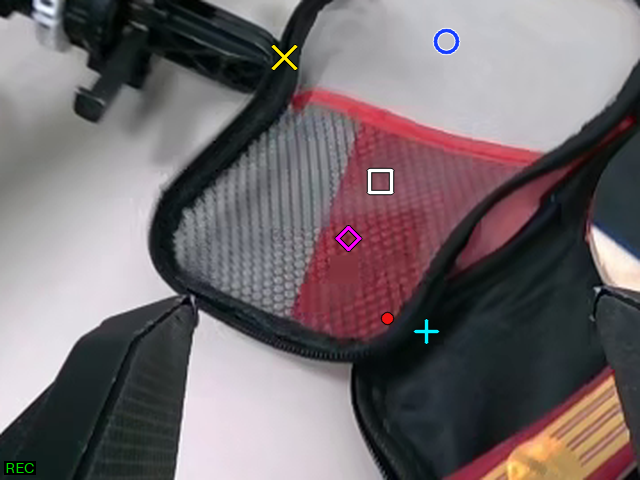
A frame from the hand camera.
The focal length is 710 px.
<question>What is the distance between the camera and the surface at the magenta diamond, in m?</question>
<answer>0.266 m</answer>
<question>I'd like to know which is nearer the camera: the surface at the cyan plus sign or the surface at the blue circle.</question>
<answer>the surface at the cyan plus sign</answer>
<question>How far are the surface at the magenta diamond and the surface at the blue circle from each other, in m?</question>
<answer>0.127 m</answer>
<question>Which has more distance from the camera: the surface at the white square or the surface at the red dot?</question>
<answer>the surface at the white square</answer>
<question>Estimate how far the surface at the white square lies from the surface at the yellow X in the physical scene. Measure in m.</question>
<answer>0.095 m</answer>
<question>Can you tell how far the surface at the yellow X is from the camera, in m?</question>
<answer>0.339 m</answer>
